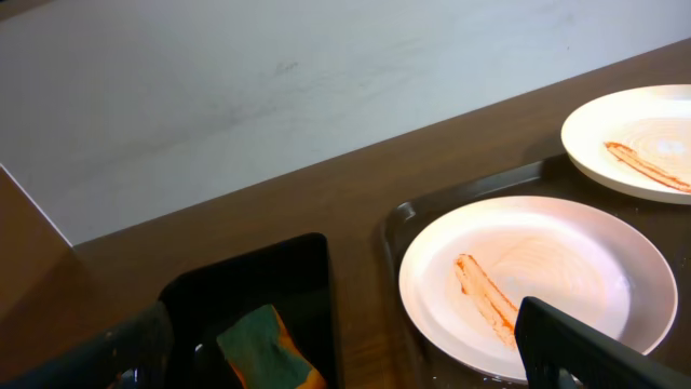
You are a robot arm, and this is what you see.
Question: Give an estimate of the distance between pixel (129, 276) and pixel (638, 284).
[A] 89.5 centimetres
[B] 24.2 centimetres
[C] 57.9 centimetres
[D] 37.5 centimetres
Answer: C

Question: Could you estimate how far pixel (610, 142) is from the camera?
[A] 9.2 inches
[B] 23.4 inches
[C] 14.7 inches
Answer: C

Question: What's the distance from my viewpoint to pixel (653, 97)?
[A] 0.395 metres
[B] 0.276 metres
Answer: A

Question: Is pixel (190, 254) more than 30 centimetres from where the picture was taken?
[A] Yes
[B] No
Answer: A

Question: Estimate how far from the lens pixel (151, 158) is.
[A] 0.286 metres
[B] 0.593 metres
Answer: B

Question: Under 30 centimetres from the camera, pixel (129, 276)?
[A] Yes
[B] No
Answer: B

